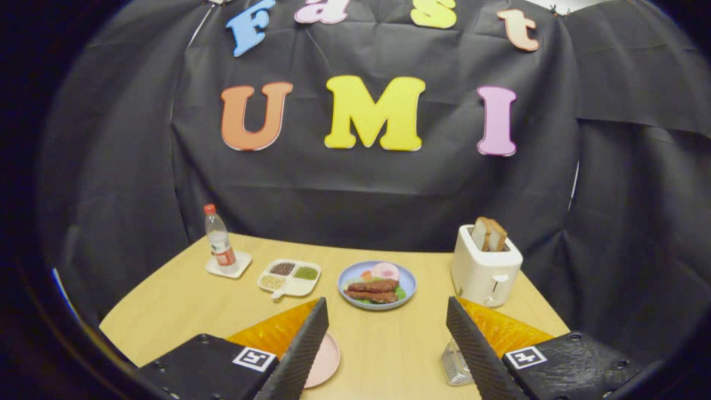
What's the distance between the white toaster at pixel column 485, row 269 and the pink plate at pixel column 326, row 361? 394 mm
Along the viewing direction, how far away is the pink plate at pixel column 326, row 361? 344 mm
Tell me the distance from the viewpoint to the white toaster at pixel column 485, row 269. 434 mm
Please report the distance between the lens and the bottle at pixel column 219, row 239. 582 mm
How far back from the lens is the white divided dish at pixel column 289, row 277? 619 mm
From where this photo was taken, how far away is the point at column 234, row 262? 626 mm
Depth check: is the point at column 263, row 165 in front of the point at column 406, row 65 from the camera's point of view? (Y/N) N
